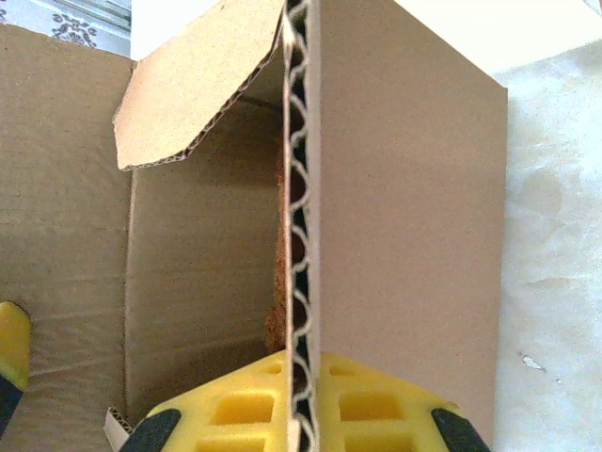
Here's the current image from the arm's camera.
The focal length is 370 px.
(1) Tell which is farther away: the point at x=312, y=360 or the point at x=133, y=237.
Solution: the point at x=133, y=237
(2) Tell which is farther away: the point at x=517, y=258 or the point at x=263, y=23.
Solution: the point at x=517, y=258
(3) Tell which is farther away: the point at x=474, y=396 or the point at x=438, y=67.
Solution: the point at x=474, y=396
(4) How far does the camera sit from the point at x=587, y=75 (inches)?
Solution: 7.7 inches
